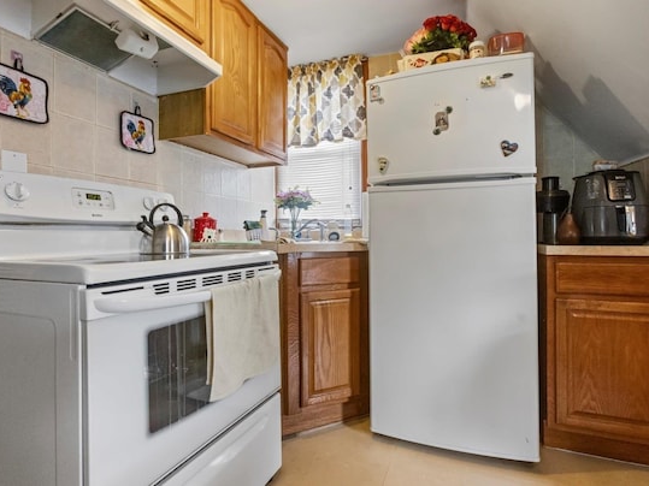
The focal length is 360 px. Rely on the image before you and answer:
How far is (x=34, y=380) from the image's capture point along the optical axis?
808 millimetres

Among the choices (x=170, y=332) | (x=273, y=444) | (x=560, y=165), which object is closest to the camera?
(x=170, y=332)

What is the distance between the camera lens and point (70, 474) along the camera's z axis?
0.77 metres

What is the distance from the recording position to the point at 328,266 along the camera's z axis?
5.79ft

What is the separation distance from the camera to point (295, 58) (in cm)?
266

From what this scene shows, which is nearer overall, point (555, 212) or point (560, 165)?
point (555, 212)

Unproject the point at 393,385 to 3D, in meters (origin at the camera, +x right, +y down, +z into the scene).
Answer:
(0.32, 0.65, 1.64)

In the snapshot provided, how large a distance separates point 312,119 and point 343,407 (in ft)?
6.36

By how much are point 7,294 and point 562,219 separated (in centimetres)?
202

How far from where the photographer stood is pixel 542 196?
1704 millimetres

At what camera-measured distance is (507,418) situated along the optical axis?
4.72 ft

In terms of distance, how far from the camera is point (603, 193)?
1562 mm

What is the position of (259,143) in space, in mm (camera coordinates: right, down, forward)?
(-379, -585, 2149)

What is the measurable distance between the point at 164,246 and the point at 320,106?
173 centimetres

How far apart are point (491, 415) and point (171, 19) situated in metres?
2.11

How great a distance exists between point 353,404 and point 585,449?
1045 mm

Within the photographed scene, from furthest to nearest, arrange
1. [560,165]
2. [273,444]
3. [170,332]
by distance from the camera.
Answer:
[560,165] > [273,444] > [170,332]

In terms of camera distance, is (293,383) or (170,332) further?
(293,383)

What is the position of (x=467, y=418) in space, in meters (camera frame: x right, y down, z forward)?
(0.61, 0.74, 1.50)

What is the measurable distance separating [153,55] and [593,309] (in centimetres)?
207

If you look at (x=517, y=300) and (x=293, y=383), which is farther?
(x=293, y=383)

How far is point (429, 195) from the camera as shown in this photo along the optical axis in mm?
1564

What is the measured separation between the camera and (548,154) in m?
2.06
